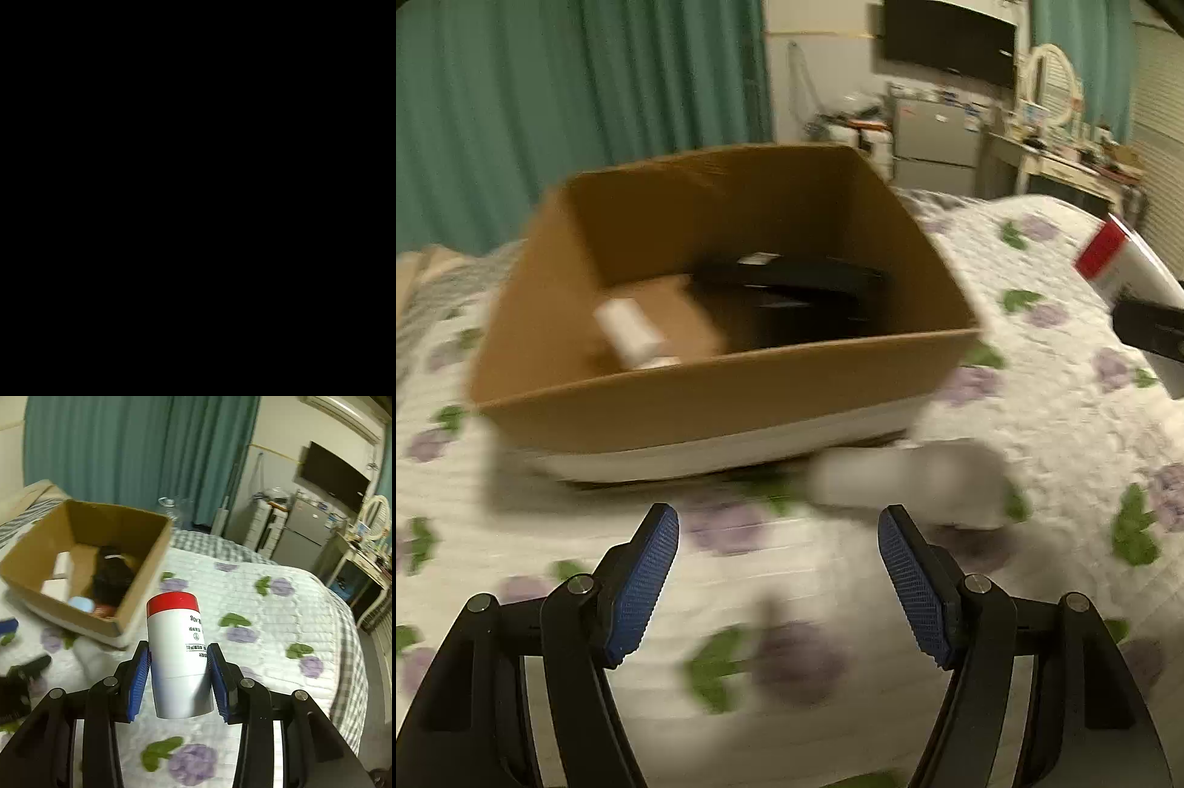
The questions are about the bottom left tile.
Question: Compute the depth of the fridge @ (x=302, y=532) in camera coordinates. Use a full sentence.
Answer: The fridge @ (x=302, y=532) appears at a camera distance of 136 cm.

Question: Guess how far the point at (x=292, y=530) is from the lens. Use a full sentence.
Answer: In this image, the depth of the point at (x=292, y=530) is roughly 139 cm.

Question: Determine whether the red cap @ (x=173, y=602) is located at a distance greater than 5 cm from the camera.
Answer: yes

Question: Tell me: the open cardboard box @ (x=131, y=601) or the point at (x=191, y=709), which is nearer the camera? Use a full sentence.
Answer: In this photo, of the open cardboard box @ (x=131, y=601) and the point at (x=191, y=709), the one closer to the camera is the point at (x=191, y=709).

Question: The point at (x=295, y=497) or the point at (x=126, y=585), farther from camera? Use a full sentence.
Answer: Of the two, the point at (x=295, y=497) and the point at (x=126, y=585), the farther is the point at (x=295, y=497).

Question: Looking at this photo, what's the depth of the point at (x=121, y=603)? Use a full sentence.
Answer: Along the camera's viewing axis, the point at (x=121, y=603) is 26 cm out.

